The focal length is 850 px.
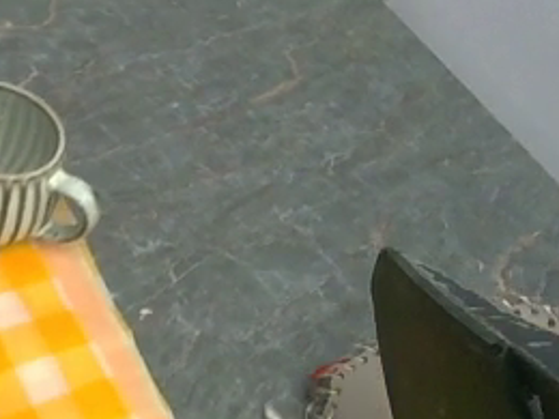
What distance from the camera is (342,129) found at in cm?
79.3

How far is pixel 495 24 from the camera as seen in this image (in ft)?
3.159

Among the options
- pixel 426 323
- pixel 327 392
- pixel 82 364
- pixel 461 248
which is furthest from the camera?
pixel 461 248

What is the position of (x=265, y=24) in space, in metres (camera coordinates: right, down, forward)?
(-0.016, -0.190, 0.868)

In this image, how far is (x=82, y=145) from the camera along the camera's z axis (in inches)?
24.99

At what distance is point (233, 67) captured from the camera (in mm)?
790

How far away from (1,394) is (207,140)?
0.994 ft

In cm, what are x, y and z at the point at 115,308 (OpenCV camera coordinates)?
(-10.7, 6.4, 54.2)

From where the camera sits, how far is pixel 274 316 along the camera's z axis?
59.9 cm

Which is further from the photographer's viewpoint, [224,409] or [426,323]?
[224,409]

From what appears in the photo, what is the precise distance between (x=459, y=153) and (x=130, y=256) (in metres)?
0.392

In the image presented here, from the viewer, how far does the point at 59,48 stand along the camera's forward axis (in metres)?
0.704

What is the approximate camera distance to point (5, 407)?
460mm

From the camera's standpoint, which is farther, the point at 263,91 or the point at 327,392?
the point at 263,91

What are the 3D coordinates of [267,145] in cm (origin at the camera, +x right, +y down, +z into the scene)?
(-1.2, -5.6, 73.0)

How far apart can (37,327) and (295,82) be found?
0.402 m

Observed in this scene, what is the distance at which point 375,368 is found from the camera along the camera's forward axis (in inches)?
21.40

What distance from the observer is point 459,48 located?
3.291 feet

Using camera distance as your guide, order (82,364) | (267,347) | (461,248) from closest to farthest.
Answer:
1. (82,364)
2. (267,347)
3. (461,248)

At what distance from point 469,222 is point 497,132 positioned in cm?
16.9

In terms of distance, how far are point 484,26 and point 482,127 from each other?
5.71 inches

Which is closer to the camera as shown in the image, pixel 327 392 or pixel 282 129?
pixel 327 392

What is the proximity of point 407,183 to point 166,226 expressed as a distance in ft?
0.836
